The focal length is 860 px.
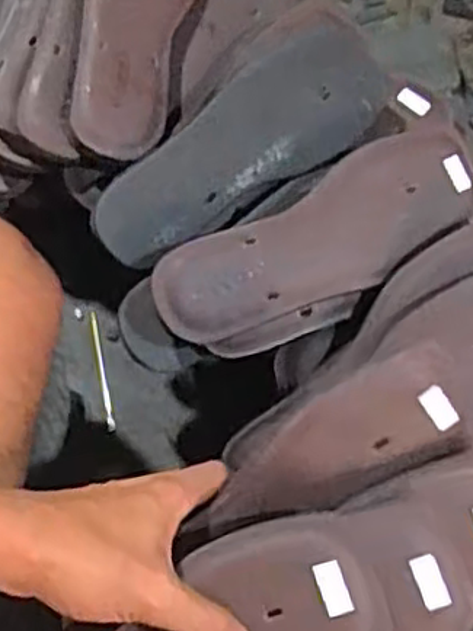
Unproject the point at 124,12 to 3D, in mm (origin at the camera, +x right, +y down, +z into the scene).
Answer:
(-83, -226, 615)

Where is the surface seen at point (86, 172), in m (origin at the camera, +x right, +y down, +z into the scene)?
(-0.111, -0.106, 0.615)

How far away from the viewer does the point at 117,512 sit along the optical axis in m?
0.421

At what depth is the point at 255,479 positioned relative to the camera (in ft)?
1.530

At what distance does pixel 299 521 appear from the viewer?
17.67 inches

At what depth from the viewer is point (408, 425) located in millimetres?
476

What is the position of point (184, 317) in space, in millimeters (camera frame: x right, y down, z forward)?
(-34, 1, 542)

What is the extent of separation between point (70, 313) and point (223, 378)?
133 mm

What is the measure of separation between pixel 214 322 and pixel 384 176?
0.514ft

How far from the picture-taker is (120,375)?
2.168 feet

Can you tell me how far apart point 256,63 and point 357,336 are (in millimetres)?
200

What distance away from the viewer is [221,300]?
1.811 feet

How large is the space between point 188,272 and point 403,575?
21.5 cm

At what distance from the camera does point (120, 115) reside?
0.599 m

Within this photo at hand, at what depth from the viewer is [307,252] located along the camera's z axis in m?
0.573

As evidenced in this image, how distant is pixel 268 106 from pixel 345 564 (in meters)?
0.308

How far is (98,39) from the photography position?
601 mm

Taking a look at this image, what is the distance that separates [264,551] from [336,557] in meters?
0.036
